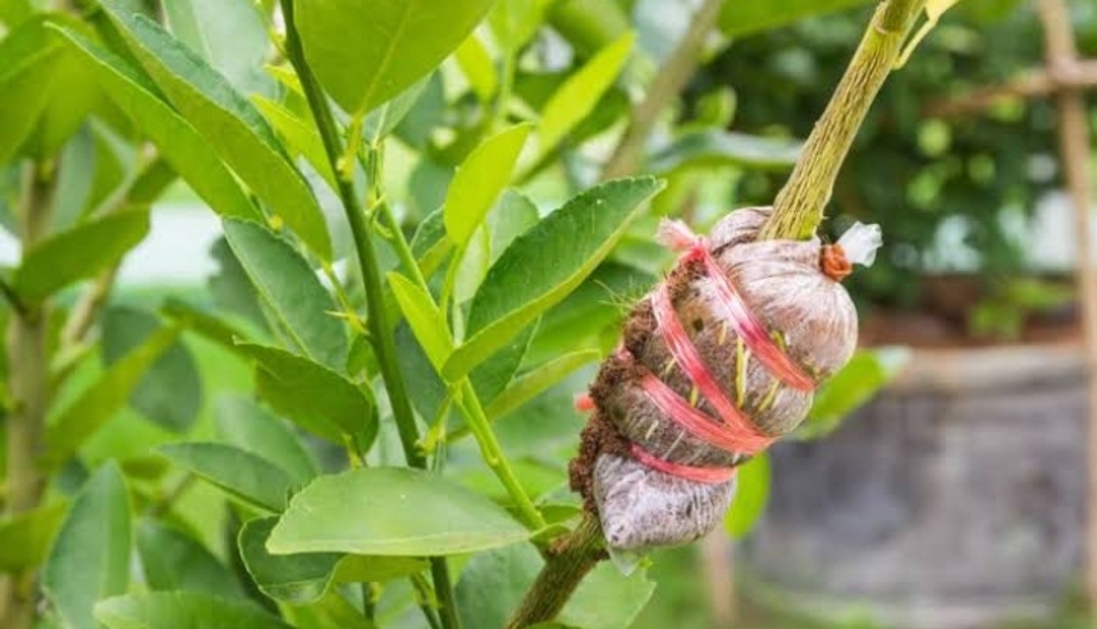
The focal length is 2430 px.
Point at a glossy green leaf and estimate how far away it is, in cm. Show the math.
Position in the image: (392, 517)
Edge pixels: (282, 517), (526, 532)
Span in pixels = sqrt((526 - 282)**2 + (532 - 517)**2) = 244 px
Real span ~ 7.4 cm
Depth = focal length * real span / span in pixels = 2430 * 7.4 / 244 = 73.7 cm
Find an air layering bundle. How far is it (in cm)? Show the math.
Position in the image: (712, 375)
Edge pixels: (605, 536), (855, 226)
Span in pixels = sqrt((855 - 605)**2 + (536 - 226)**2) = 398 px
Real span ~ 12.1 cm
Depth = focal length * real span / span in pixels = 2430 * 12.1 / 398 = 73.9 cm
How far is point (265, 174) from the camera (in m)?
0.749
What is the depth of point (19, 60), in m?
0.947
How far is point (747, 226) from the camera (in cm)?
74.4
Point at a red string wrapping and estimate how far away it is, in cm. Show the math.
Position in the image: (698, 370)
Edge pixels: (698, 236), (713, 480)
Span in pixels = sqrt((713 - 698)**2 + (480 - 236)**2) = 244 px
Real span ~ 7.4 cm
Depth = focal length * real span / span in pixels = 2430 * 7.4 / 244 = 73.7 cm
